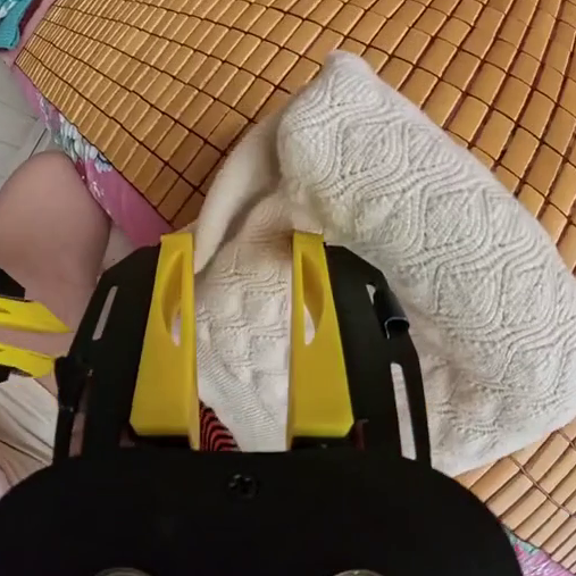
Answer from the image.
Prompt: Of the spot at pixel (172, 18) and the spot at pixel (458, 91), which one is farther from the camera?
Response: the spot at pixel (172, 18)

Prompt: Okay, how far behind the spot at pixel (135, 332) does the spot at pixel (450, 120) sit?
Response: 12.7 cm

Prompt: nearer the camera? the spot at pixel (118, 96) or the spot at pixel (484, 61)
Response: the spot at pixel (484, 61)

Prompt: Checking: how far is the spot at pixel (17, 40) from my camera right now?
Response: 33.9 cm

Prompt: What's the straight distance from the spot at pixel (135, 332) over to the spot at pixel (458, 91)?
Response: 26.5 cm

